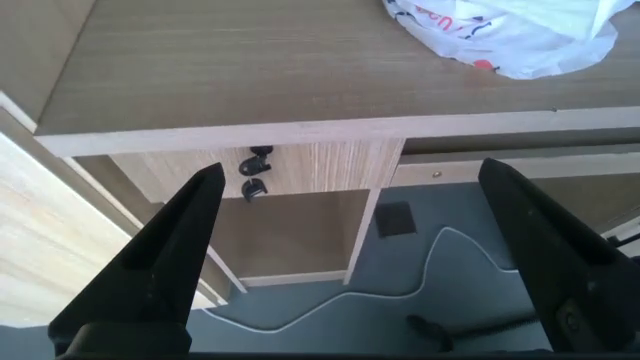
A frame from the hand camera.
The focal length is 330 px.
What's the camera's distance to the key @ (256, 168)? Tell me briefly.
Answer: The camera sees the key @ (256, 168) at a depth of 13.2 in.
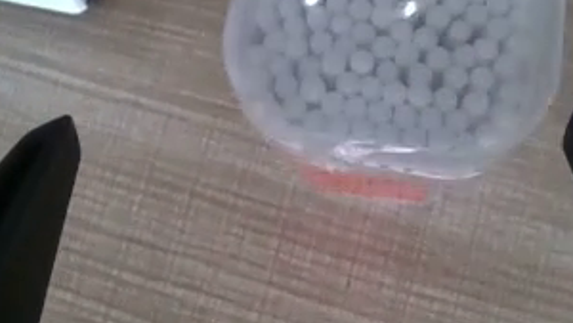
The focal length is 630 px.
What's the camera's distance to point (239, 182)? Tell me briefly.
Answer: The camera sees point (239, 182) at a depth of 7.9 in.
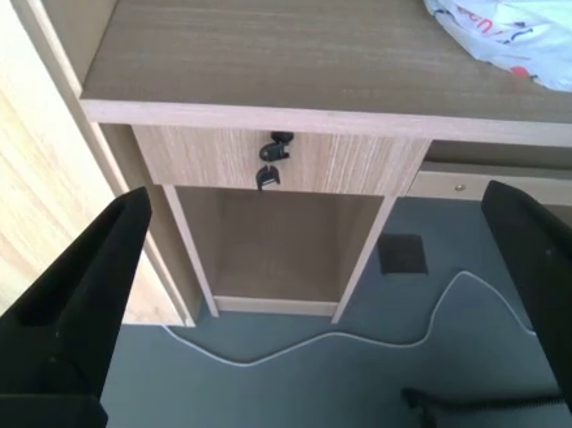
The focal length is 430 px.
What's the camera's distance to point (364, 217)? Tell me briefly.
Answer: The camera sees point (364, 217) at a depth of 26.9 in.
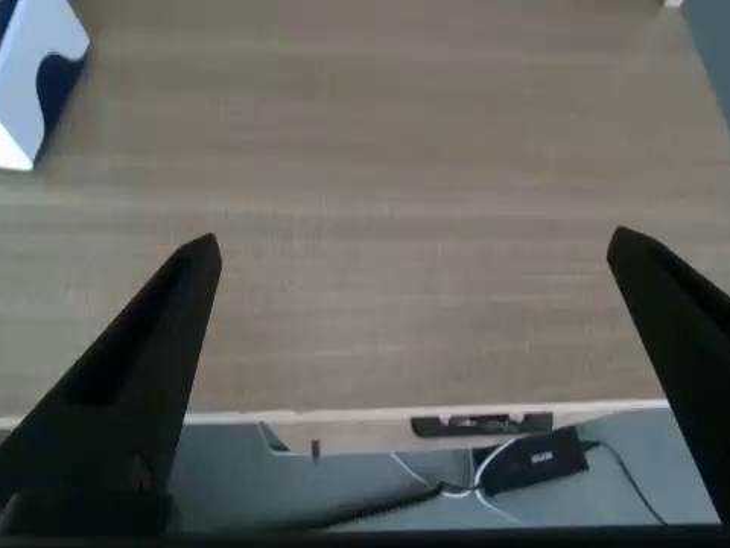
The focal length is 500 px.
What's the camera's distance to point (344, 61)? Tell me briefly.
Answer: The camera sees point (344, 61) at a depth of 14.3 in.
